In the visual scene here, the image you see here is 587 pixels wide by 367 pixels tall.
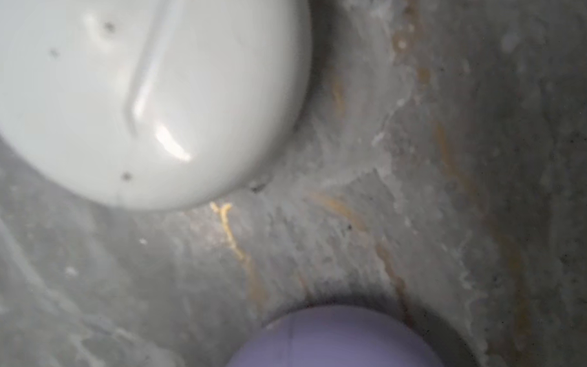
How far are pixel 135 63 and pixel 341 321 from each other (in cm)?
5.0

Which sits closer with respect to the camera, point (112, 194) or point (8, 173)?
point (112, 194)

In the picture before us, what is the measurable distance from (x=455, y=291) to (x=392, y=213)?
0.021 m

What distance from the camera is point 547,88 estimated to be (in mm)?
77

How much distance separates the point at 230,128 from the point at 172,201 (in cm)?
1.5

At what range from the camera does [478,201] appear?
0.081 metres

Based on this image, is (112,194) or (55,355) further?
(55,355)

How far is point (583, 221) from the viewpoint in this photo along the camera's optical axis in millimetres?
80

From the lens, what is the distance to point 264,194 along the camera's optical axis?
0.279 feet

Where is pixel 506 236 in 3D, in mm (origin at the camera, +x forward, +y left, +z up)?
(82, -43, -10)

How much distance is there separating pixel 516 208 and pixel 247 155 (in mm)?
53

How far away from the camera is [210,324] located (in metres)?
0.090

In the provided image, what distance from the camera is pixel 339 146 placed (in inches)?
3.24

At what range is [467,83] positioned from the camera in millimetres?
78

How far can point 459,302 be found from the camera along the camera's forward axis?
0.085m

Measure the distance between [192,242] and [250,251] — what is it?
11 mm

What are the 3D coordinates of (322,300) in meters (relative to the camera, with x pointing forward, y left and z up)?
(0.087, -0.006, -0.023)

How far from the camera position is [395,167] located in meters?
0.082

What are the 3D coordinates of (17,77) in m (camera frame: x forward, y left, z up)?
(0.065, 0.036, 0.013)

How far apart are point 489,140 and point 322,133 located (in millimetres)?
32
